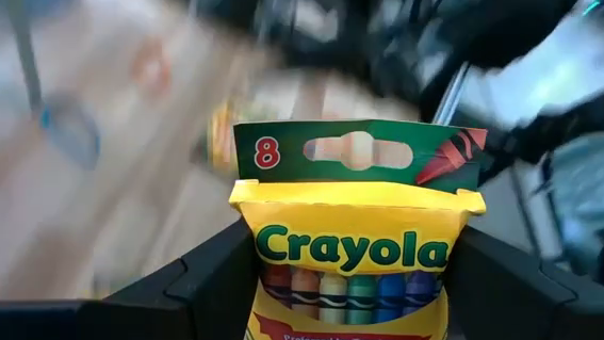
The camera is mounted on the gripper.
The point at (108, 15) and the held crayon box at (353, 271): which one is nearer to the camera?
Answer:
It's the held crayon box at (353, 271).
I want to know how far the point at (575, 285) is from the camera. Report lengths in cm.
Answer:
Maybe 6.1cm.
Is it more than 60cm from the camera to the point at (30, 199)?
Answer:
no
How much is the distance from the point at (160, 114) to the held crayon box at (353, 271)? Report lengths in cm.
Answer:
Best guess: 38.2cm.
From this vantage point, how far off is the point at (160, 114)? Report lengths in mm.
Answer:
That's 413mm.
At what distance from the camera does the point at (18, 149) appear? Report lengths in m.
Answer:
It's about 0.326m away.
